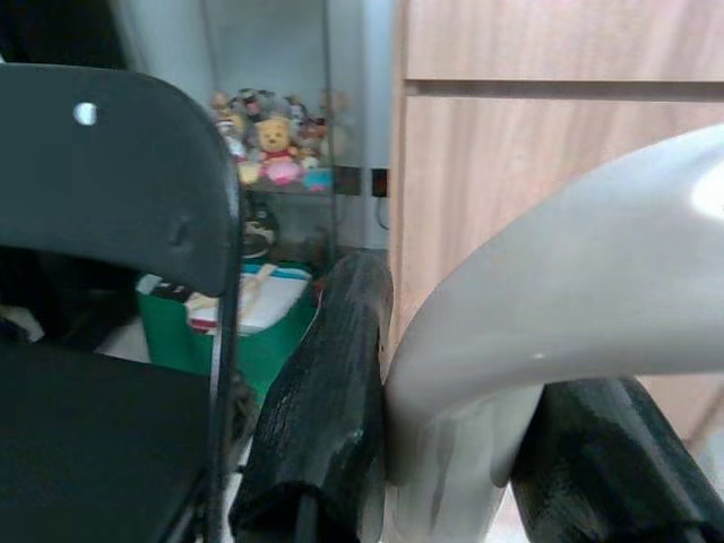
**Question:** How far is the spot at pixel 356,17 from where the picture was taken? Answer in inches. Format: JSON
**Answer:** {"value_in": 39.7}

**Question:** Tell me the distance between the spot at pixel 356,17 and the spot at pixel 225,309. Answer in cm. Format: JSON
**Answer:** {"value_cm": 84.8}

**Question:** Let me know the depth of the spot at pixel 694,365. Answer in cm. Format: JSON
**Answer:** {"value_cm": 6.1}

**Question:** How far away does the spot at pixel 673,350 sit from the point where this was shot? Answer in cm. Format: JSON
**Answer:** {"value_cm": 6.1}

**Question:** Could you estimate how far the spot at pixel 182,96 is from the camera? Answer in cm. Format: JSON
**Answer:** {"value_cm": 39.4}

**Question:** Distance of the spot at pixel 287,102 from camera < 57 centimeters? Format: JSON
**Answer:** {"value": false}

